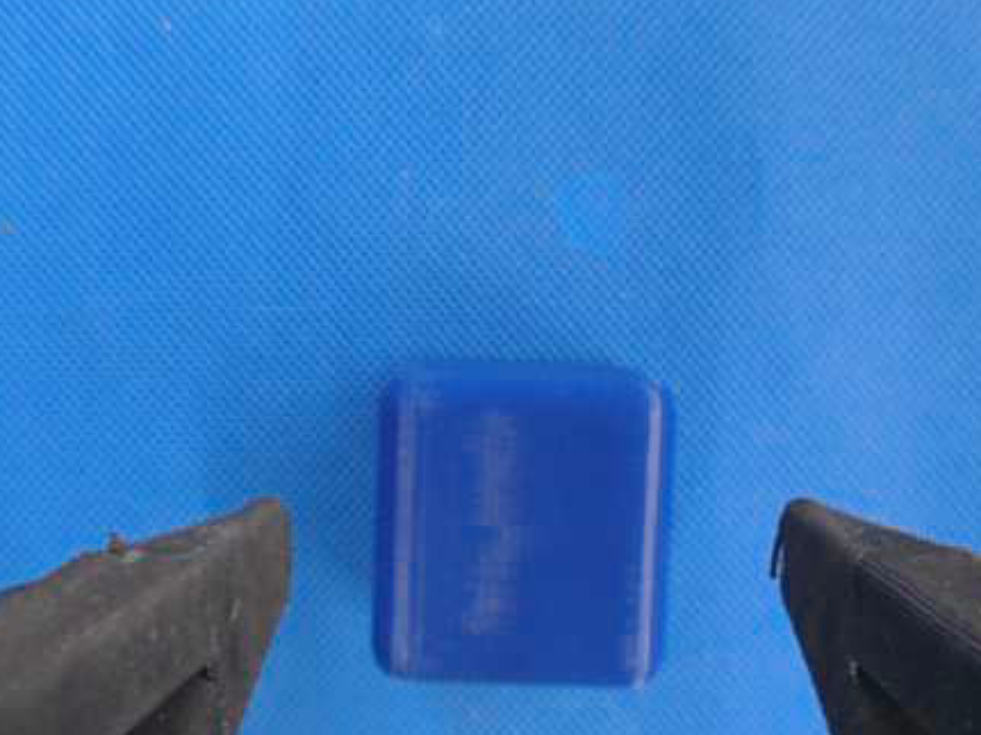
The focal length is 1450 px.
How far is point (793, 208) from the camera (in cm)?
21.4
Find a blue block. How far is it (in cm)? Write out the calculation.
Pixel: (524, 526)
Opposite edges: (515, 684), (525, 365)
Apparent size = √((525 - 515)² + (684 - 365)²) = 319 px
True size ≈ 3.9 cm
Depth = focal length · true size / apparent size = 1450 · 3.9 / 319 = 17.7 cm
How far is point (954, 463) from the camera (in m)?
0.220
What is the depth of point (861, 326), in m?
0.217
